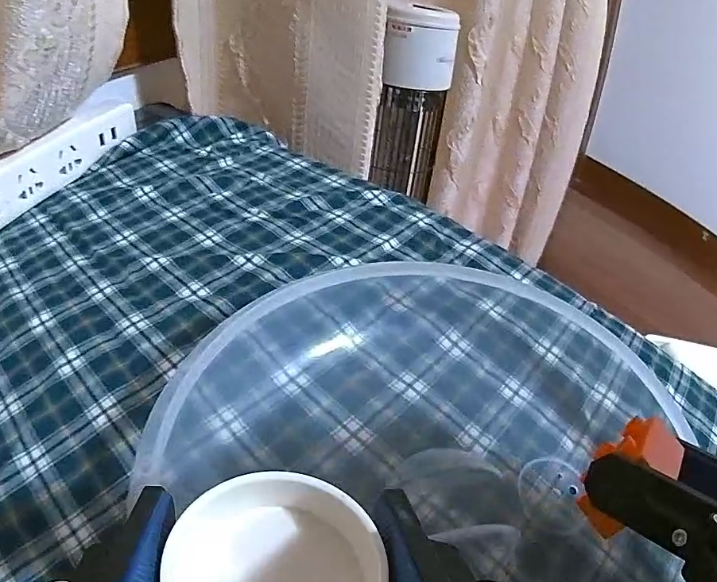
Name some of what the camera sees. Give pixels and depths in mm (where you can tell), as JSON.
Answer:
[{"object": "white power strip", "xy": [39, 173], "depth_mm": 309}, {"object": "clear plastic bowl", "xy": [428, 285]}, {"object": "plaid cloth", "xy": [30, 325], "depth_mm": 218}]

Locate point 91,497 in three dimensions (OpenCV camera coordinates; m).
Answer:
(-0.101, 0.077, 0.154)

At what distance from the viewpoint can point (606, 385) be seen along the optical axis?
23.2cm

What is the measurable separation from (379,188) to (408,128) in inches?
11.41

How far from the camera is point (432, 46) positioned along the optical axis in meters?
0.514

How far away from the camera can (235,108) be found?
52.3 centimetres

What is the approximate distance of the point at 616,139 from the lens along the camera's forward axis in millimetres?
2141

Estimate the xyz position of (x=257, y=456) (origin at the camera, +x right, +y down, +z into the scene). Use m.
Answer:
(-0.039, 0.065, 0.182)

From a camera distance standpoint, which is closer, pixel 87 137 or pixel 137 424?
pixel 137 424

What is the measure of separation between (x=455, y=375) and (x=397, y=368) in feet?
0.094

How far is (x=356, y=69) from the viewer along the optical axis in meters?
0.471

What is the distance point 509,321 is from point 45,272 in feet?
0.890

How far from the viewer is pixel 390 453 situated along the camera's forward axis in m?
0.191

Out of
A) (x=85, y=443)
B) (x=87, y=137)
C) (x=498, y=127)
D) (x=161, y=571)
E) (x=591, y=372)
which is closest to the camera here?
(x=161, y=571)

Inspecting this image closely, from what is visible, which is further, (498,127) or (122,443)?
(498,127)

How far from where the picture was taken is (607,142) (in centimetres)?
217.6

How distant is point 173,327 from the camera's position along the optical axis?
229mm

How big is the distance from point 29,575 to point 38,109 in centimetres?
30.1
